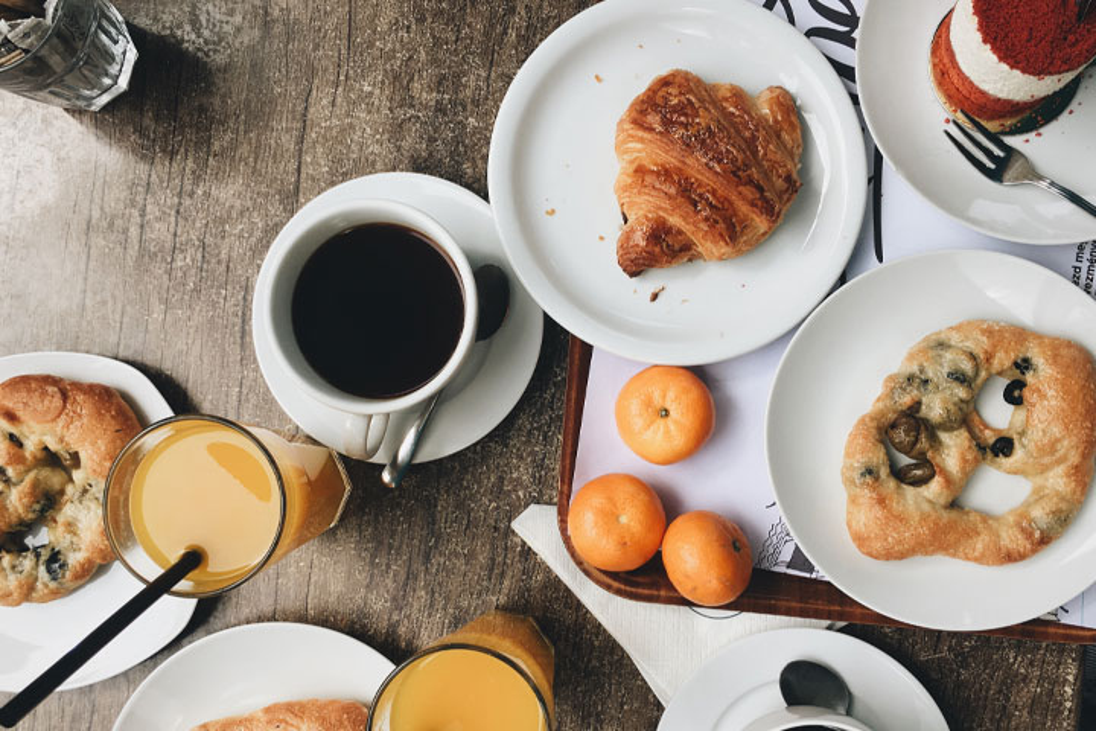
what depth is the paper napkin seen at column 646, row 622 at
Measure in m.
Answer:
Estimated at 0.56 meters.
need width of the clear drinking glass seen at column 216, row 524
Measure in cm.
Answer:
I'd put it at 9 centimeters.
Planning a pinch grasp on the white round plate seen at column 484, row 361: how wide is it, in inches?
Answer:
It measures about 6 inches.
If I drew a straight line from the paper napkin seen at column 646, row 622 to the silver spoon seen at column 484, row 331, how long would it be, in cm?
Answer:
It's about 18 centimeters.
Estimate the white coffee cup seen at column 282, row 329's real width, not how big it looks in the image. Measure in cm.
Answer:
Probably around 10 centimeters.
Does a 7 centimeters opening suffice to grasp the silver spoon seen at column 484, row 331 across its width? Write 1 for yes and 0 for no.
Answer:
1
